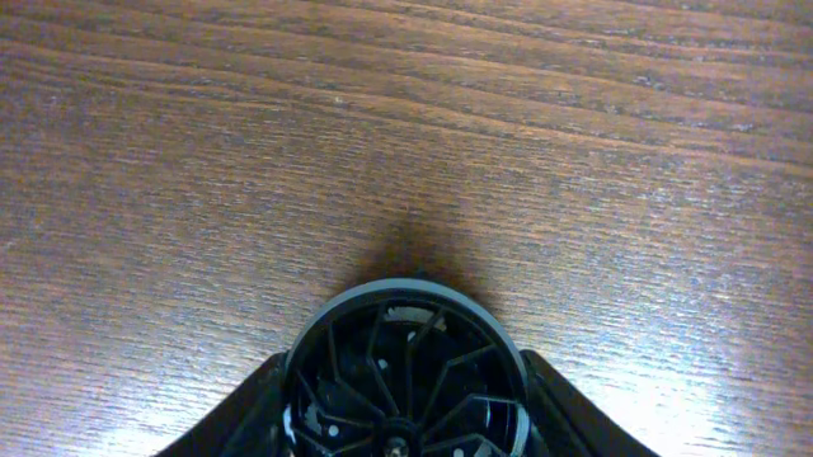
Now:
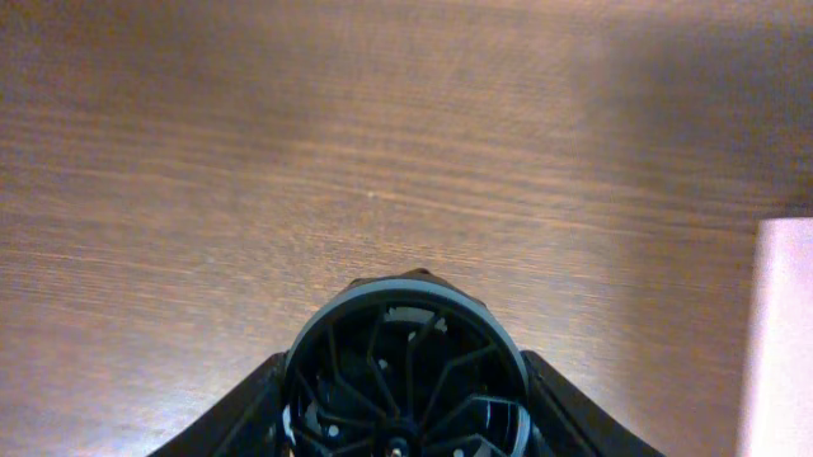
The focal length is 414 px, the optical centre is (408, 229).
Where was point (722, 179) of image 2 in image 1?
out of view
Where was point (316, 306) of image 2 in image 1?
[236, 317]
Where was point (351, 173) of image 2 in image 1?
[299, 55]
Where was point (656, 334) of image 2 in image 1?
out of view
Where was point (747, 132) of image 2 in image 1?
out of view
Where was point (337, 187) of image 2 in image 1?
[272, 84]
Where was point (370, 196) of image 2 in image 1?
[337, 102]
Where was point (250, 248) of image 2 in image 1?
[109, 205]
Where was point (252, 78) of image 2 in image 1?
out of view
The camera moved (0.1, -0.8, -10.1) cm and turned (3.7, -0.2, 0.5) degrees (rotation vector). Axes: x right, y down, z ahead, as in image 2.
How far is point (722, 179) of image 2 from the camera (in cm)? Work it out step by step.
In image 1: out of view, so can't triangulate
Depth by eye ≈ 19.6 cm
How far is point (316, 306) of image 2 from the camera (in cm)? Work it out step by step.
In image 1: (236, 317)
Lens distortion: small
Without the rotation = (236, 317) rotated by (-3.7, 0.2, -0.5) degrees = (236, 347)
Shift in x = 236 - 316 = -80 px
Pixels from centre = 236 - 408 = -172 px
Depth = (focal length × move right - pixels from centre × move ahead) / shift = (414 × 0.1 - (-172) × (-10.1)) / (-80) = (41.4 - 1737.2) / (-80) = -1695.8 / (-80) = 21.2 cm
